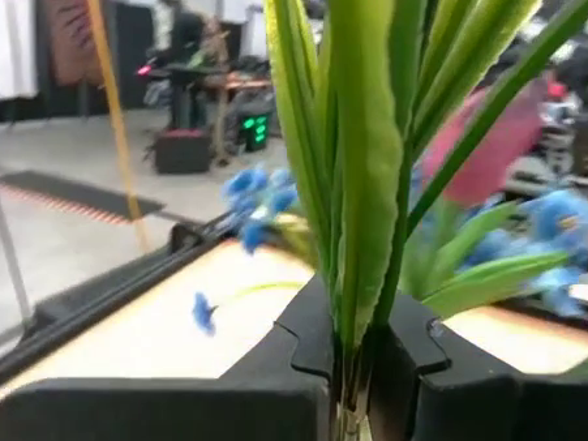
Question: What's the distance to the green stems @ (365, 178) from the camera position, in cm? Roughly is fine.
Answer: 7 centimeters.

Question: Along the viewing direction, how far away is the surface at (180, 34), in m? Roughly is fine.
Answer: 3.93 meters.

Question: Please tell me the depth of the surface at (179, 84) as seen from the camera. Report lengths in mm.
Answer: 4032 millimeters.

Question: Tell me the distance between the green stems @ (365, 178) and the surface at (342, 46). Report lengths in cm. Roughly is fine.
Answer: 2 centimeters.

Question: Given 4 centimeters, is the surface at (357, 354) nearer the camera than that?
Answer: No.

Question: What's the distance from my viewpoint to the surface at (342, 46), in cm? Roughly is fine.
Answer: 6 centimeters.

